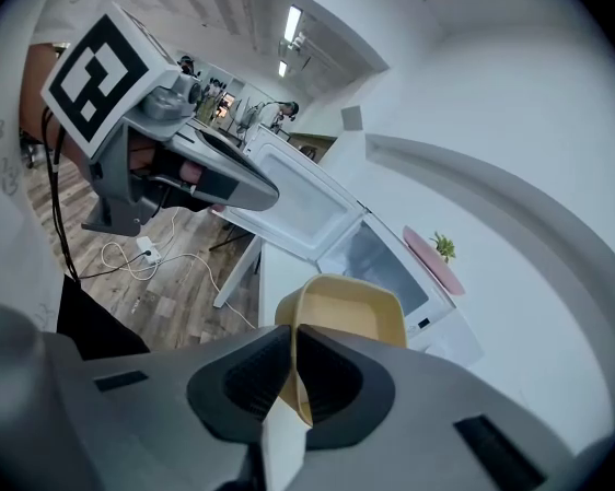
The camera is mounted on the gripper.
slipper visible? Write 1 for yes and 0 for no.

0

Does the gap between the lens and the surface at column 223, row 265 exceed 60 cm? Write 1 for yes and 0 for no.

1

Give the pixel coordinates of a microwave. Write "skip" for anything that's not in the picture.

column 390, row 267

